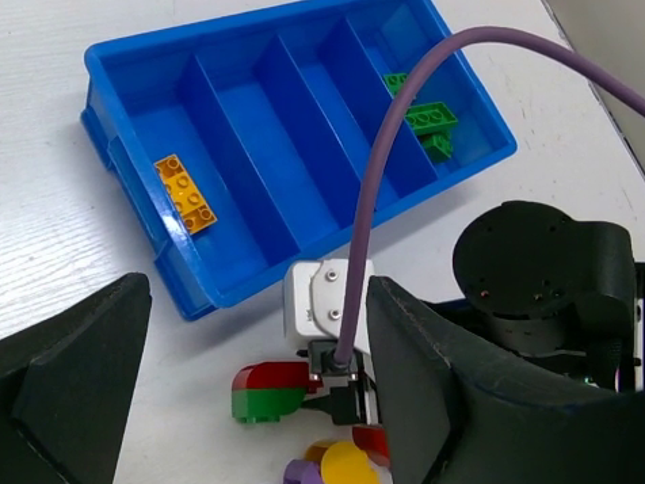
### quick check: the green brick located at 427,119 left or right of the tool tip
right

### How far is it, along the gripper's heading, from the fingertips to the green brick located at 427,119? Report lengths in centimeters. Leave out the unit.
33.3

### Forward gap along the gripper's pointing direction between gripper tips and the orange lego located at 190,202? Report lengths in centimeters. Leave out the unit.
19.6

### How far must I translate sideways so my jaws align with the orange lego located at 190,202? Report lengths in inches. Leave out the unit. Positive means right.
-2.4

